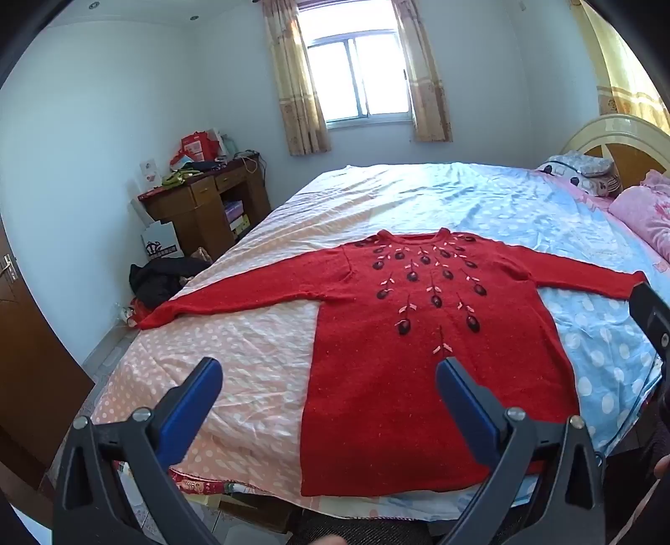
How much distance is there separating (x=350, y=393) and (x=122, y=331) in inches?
74.00

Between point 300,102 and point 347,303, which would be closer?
point 347,303

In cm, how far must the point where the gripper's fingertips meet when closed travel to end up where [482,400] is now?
8.1

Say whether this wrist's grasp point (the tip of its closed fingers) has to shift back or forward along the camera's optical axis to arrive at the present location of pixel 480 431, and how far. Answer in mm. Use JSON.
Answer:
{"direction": "back", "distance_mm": 66}

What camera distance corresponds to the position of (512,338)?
10.93 inches

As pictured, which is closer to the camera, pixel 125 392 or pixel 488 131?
pixel 125 392

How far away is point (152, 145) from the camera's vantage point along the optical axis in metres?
1.579

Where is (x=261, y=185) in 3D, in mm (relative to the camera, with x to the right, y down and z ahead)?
(-664, -1039, 2445)

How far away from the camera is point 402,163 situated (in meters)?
2.152

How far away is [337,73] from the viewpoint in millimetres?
1820

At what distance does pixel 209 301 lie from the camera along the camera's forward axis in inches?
17.94

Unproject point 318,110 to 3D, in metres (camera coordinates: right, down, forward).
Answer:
(-0.075, -1.622, 1.969)

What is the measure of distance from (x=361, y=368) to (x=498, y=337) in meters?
0.193

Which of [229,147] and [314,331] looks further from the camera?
[229,147]

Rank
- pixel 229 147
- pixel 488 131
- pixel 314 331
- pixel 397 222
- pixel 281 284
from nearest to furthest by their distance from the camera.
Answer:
pixel 314 331 < pixel 281 284 < pixel 397 222 < pixel 488 131 < pixel 229 147

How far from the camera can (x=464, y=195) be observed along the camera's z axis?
0.789m

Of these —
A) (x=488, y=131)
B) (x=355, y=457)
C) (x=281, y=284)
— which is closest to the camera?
(x=355, y=457)

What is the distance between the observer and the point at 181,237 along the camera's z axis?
1725 millimetres

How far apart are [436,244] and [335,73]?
2.332 metres

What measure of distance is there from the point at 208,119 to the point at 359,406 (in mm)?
3039

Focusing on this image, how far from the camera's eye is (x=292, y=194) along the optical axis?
2551 mm

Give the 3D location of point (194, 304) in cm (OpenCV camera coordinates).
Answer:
(-25.7, 3.4, 45.3)

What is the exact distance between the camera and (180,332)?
0.388 meters

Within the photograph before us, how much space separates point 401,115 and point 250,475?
2.578 m

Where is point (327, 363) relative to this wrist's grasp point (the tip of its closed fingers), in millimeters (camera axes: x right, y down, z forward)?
(2, 63, 189)

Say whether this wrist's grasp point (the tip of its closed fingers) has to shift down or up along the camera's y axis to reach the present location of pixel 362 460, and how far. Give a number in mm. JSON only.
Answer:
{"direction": "down", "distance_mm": 151}

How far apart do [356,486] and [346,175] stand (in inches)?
54.32
